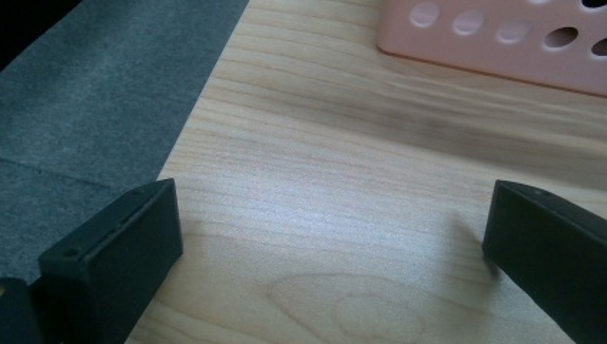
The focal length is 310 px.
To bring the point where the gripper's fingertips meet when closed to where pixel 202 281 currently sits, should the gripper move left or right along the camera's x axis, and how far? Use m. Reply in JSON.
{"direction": "left", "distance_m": 0.049}

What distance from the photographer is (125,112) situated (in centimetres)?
95.4

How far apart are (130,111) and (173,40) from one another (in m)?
0.313

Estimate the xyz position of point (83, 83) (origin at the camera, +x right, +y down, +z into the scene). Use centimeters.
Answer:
(-71.6, -28.8, 100.3)

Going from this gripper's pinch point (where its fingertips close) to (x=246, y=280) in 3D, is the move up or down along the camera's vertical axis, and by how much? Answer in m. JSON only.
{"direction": "down", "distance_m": 0.034}

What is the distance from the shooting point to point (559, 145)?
0.148 m

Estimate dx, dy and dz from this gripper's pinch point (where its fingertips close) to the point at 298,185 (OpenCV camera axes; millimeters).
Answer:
(-12, -2, 24)

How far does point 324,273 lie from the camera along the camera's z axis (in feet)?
0.398

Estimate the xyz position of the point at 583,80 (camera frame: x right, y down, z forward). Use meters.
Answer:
(0.142, -0.046, 0.157)

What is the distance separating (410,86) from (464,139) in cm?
3.9

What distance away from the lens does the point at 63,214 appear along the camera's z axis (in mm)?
796

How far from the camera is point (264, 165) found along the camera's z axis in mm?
142

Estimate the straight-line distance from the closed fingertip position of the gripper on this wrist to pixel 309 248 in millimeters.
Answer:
27

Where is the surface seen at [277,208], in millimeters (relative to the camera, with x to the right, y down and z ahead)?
(-11, 15, 133)

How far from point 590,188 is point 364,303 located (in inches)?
4.55

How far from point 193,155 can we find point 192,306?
0.215 ft

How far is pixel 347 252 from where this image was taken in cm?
12.5

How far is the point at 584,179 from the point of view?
0.140 m

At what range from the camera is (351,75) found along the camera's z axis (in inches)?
6.55

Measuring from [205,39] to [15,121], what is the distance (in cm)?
63.6

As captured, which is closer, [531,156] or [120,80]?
[531,156]

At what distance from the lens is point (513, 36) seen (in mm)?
150

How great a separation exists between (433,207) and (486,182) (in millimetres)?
29

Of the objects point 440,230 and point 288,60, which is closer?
point 440,230

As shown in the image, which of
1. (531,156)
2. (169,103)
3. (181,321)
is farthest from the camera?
(169,103)

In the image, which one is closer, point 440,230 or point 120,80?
point 440,230

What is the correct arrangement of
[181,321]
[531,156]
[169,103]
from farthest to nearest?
[169,103] → [531,156] → [181,321]
